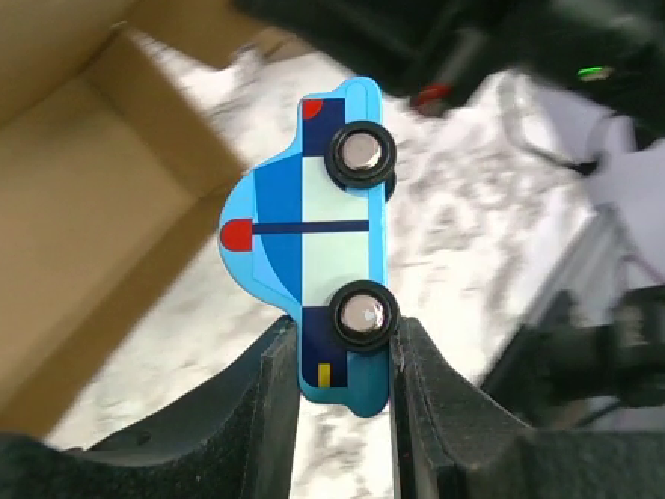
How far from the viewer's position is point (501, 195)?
0.577 metres

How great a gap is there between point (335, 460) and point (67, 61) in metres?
0.260

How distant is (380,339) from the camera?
130mm

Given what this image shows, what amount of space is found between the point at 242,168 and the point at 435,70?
12.1 cm

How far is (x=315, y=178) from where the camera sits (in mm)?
144

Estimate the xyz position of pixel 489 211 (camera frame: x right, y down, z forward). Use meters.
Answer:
(0.149, -0.036, 0.554)

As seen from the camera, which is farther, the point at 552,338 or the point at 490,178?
the point at 490,178

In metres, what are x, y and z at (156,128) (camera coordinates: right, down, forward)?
(-0.093, -0.064, 0.322)

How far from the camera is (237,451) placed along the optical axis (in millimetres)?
75

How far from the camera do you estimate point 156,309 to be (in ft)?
1.027

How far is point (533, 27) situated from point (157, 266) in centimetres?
20.2

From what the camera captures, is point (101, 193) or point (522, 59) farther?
point (101, 193)

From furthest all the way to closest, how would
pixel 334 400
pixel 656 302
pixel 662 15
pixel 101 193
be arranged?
1. pixel 656 302
2. pixel 101 193
3. pixel 662 15
4. pixel 334 400

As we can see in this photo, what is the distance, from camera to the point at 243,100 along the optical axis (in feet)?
1.283

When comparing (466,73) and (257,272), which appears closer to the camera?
(257,272)

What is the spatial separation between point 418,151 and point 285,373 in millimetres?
413

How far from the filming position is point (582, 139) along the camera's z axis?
2.380 ft

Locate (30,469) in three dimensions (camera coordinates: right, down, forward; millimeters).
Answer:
(-18, 13, 37)

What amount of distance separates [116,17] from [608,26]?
199mm

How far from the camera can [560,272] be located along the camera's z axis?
0.623m

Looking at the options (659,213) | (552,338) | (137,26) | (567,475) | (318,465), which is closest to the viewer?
(567,475)

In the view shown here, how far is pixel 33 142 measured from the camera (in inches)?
11.62

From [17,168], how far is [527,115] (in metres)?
0.543
